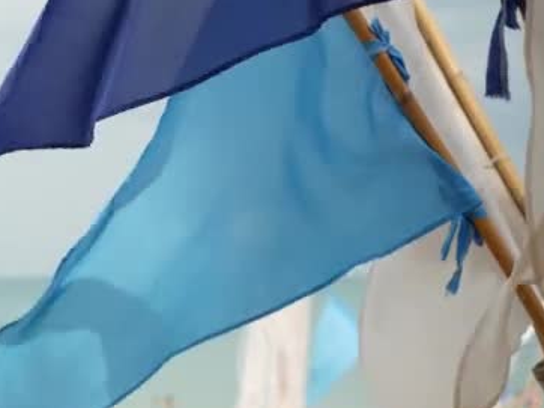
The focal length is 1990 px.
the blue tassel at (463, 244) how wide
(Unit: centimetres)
3.1 centimetres.
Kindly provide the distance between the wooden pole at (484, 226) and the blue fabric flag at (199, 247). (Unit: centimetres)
24.9 centimetres.
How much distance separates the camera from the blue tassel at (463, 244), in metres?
1.706 metres.
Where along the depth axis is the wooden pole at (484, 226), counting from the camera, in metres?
1.666 metres.
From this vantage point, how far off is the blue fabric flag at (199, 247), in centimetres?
174.3 centimetres.
